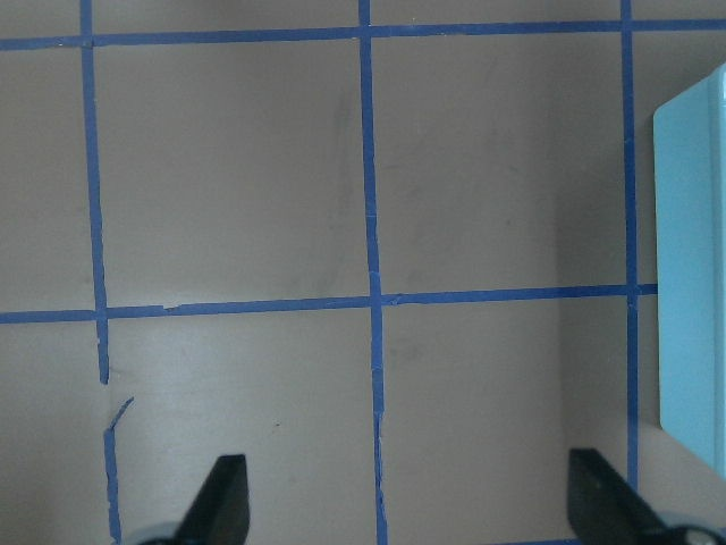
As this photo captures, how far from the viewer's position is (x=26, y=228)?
468 millimetres

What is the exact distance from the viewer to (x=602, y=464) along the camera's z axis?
13.2cm

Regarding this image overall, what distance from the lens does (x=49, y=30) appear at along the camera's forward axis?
457 mm

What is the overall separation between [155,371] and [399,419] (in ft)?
0.743

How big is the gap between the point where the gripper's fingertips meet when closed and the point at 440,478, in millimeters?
363

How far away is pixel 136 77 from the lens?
46.2 cm

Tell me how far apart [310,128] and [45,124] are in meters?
0.232

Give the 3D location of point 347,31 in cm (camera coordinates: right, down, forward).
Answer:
(-1.6, -21.3, 46.6)

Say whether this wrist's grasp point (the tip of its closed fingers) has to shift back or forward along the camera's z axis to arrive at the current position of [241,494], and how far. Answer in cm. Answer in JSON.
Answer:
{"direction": "back", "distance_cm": 2.1}

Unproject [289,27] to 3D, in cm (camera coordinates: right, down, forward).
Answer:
(-6.6, -21.5, 46.4)

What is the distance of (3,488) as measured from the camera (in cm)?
48.1

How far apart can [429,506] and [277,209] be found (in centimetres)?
30.9

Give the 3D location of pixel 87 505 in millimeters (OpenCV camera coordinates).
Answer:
(-256, 215, 484)

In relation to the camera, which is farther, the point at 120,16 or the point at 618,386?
the point at 618,386

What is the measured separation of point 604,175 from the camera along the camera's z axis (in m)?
0.480

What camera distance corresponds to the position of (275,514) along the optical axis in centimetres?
48.9

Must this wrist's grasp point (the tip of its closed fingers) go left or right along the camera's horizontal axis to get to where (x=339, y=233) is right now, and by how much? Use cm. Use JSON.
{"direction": "left", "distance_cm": 3.5}

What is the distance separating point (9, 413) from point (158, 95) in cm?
31.7

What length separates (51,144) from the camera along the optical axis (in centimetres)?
46.4

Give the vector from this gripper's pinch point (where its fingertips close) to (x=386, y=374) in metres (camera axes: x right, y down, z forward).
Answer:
(0.007, 0.036, 0.325)

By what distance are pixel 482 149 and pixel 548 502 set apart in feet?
1.098

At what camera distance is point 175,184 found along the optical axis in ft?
1.538
